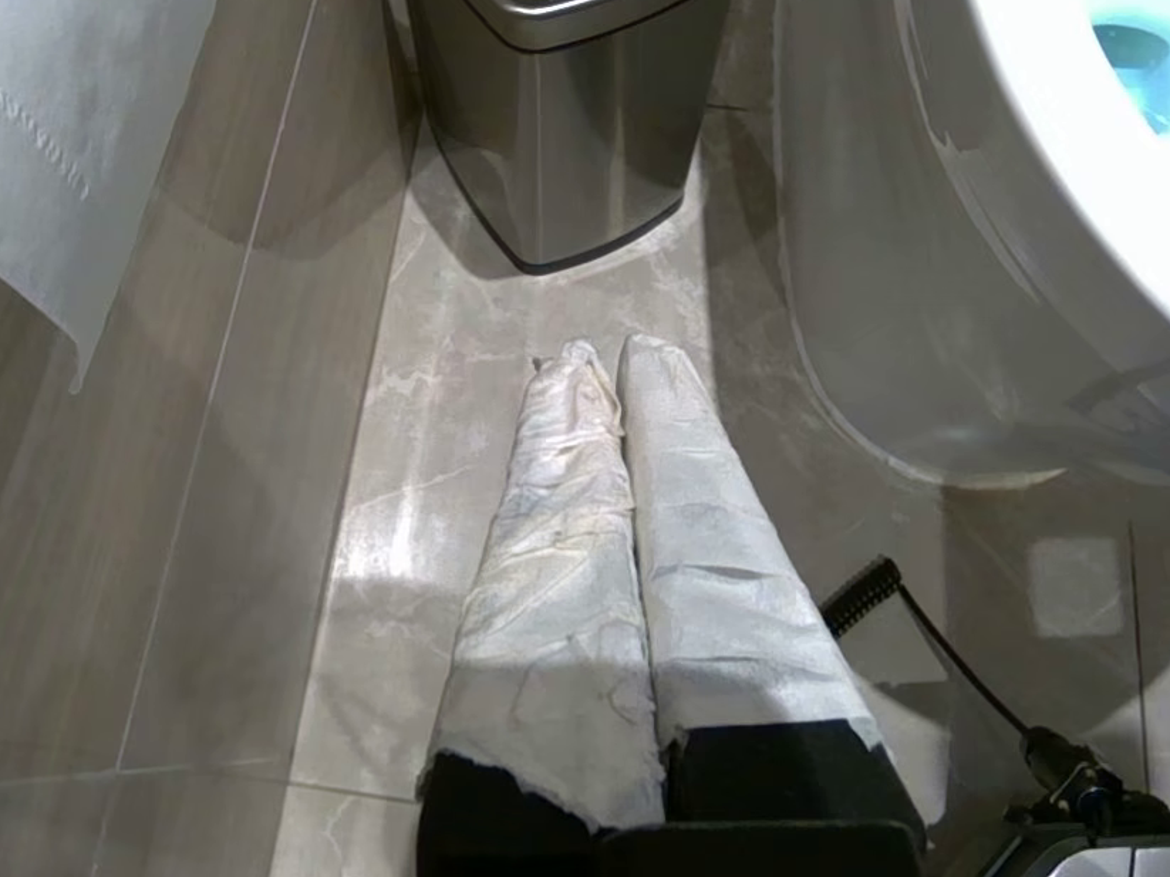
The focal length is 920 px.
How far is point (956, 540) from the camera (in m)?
0.73
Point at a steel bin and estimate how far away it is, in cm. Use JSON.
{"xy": [565, 113], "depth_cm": 60.6}
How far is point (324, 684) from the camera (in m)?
0.70
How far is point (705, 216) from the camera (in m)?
0.83
